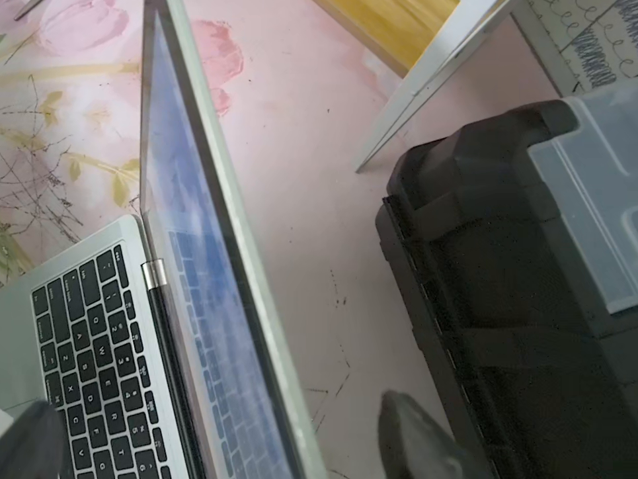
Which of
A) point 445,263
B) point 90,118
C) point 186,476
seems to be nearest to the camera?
point 186,476

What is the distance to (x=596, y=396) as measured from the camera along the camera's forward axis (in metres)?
0.244

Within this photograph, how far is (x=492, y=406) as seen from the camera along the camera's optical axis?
0.975ft

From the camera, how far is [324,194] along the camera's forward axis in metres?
0.423

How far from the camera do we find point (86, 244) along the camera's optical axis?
0.938ft

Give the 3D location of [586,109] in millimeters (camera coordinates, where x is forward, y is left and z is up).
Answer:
(262, -134, 66)

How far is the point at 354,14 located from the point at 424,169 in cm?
10.2

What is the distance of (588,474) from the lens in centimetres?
25.2

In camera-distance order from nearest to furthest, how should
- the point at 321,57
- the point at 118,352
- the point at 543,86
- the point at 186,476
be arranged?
the point at 186,476, the point at 118,352, the point at 321,57, the point at 543,86

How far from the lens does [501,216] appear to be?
0.831 feet

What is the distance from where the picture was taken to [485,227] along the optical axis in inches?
10.20

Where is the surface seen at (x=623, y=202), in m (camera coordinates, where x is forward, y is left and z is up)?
(0.255, -0.142, 0.020)

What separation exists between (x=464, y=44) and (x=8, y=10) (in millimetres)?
461

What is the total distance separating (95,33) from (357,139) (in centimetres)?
29.3

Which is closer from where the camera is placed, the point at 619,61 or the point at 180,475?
the point at 180,475

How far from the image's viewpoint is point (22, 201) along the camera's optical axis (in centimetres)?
37.2

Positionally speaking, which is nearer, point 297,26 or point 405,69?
point 405,69

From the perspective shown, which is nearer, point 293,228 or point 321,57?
point 293,228

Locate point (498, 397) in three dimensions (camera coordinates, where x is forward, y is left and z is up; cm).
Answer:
(29.8, -9.6, -8.0)

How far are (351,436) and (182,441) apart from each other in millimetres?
171

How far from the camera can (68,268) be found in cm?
29.2

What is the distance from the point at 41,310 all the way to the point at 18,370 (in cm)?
4.9

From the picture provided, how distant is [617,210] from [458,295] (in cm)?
8.9
